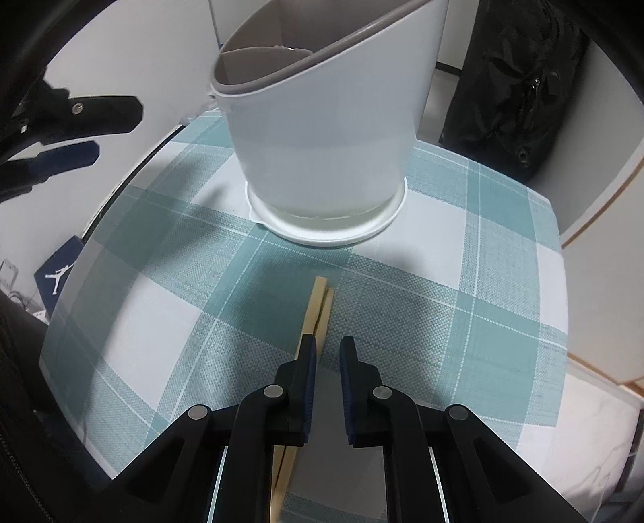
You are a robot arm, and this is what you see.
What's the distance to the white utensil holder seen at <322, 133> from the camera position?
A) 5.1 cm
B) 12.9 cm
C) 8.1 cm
C)
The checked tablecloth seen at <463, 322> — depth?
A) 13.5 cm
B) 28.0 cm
A)
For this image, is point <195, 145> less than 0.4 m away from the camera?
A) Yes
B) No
A)
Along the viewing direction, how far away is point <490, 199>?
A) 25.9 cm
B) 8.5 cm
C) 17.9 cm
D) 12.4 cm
C)
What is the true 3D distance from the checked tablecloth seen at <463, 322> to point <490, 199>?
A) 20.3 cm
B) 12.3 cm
B)
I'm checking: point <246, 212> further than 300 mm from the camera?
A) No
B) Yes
A)
